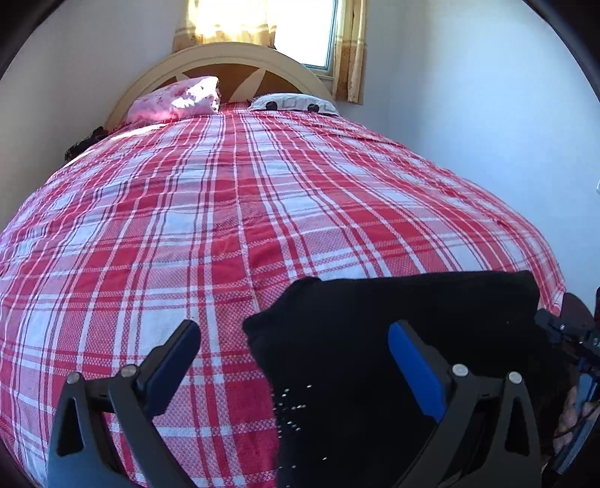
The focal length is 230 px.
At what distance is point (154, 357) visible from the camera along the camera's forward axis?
72 mm

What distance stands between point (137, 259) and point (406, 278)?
0.262 metres

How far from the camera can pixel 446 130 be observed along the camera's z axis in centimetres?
133.7

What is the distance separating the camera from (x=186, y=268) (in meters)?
0.214

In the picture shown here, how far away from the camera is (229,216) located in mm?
290

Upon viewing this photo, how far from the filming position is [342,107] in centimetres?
166.9

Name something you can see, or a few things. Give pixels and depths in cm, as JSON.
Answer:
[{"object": "plaid bedspread", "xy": [224, 210], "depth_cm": 30.0}]

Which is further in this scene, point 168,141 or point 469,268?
point 168,141

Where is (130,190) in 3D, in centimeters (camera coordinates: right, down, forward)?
(-29.2, -11.9, 32.6)

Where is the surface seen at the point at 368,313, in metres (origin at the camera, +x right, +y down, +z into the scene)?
(0.047, 0.035, 0.133)

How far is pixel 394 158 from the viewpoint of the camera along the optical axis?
63.0 cm

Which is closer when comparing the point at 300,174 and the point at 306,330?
the point at 306,330

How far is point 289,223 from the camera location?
0.876 feet

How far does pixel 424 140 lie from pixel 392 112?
1.687 ft

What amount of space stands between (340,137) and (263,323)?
0.815 meters

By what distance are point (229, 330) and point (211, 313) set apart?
23 mm

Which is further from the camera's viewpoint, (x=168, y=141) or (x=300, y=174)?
(x=168, y=141)

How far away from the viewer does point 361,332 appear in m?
0.126
